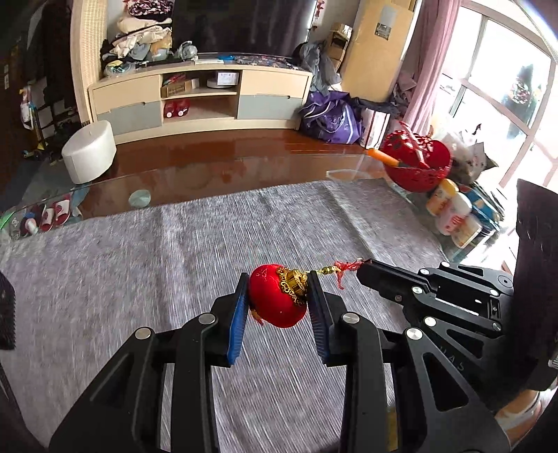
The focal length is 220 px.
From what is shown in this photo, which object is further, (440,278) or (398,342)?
(440,278)

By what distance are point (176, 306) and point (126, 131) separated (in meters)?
1.377

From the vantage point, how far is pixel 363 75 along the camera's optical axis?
1.372m

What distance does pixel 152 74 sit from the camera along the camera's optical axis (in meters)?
0.868

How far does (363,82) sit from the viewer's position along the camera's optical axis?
4.643 ft

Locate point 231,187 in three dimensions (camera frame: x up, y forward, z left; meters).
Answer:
(0.068, 0.393, 0.090)

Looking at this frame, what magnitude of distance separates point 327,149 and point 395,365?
1516mm

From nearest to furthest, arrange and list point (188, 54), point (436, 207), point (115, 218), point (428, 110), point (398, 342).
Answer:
point (398, 342)
point (115, 218)
point (436, 207)
point (188, 54)
point (428, 110)

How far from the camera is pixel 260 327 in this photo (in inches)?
9.08

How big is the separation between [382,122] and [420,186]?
1333 mm

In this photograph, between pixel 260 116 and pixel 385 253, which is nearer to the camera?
pixel 385 253

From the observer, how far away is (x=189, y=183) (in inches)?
15.04

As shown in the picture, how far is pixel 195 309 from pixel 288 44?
74.07 inches

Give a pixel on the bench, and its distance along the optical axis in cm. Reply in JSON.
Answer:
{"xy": [140, 265], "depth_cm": 24.6}

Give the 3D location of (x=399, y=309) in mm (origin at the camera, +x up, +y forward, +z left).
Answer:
(-129, 271, -182)

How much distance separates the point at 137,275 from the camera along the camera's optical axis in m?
0.236

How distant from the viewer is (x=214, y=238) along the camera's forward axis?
30.1 centimetres

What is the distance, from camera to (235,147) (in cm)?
125.0
